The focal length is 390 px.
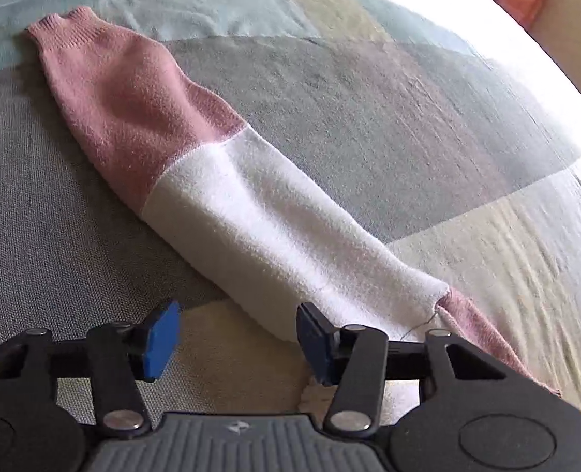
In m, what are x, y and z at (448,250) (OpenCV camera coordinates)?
(0.125, 0.012, 0.285)

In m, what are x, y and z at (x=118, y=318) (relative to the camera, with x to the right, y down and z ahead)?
(-0.085, 0.042, 0.177)

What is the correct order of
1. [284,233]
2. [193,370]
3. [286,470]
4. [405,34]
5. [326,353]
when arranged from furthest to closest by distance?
1. [405,34]
2. [284,233]
3. [193,370]
4. [326,353]
5. [286,470]

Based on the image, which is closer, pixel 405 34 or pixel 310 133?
pixel 310 133

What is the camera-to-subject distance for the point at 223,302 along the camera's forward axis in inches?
7.93

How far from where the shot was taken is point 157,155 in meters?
0.21

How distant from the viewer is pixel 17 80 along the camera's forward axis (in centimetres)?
22.4

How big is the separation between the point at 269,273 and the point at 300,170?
3.66 inches

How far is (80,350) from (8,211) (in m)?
0.16

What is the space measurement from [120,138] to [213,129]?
6.2cm

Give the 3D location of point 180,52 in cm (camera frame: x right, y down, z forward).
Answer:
(-9.1, -15.6, 29.2)

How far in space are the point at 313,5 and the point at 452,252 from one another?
1.106ft

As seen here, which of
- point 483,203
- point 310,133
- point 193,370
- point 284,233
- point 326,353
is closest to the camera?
point 326,353

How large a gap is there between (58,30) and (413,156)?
0.33 meters

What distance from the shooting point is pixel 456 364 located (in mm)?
85

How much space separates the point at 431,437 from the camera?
0.05m

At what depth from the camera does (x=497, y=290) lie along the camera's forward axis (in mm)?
285

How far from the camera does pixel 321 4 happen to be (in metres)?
0.43

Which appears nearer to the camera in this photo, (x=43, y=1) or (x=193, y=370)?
(x=193, y=370)

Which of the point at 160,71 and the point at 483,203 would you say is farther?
the point at 483,203

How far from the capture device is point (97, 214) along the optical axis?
7.85 inches

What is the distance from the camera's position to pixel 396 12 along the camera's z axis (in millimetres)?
504

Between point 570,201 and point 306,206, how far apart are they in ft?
1.41
